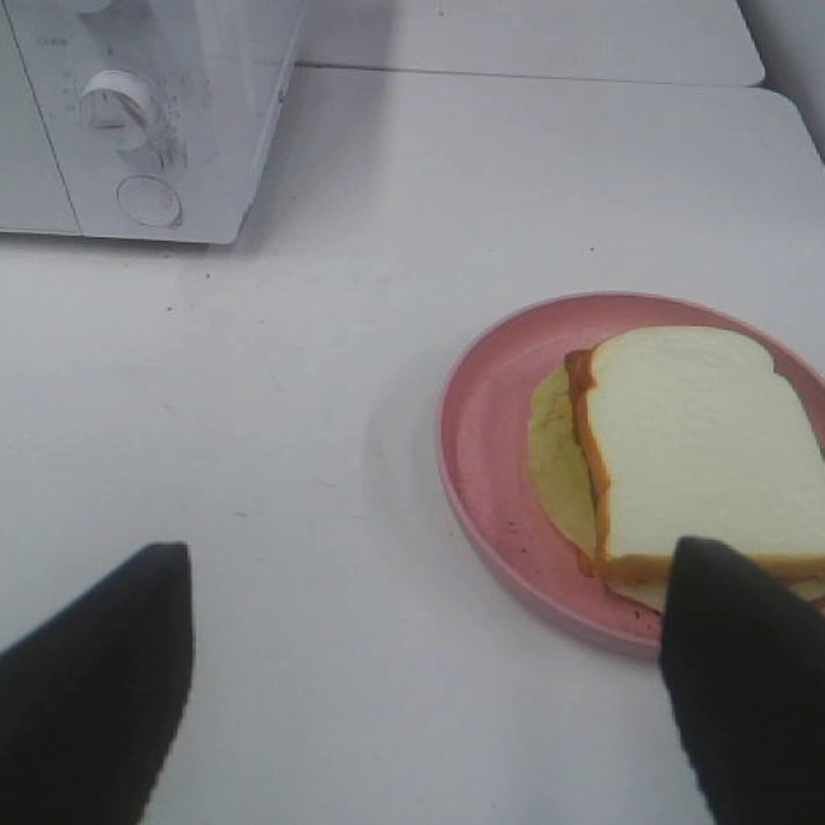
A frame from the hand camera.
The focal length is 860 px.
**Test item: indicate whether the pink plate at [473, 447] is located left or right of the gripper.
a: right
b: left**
a

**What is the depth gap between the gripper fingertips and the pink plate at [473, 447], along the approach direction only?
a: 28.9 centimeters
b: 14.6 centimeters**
a

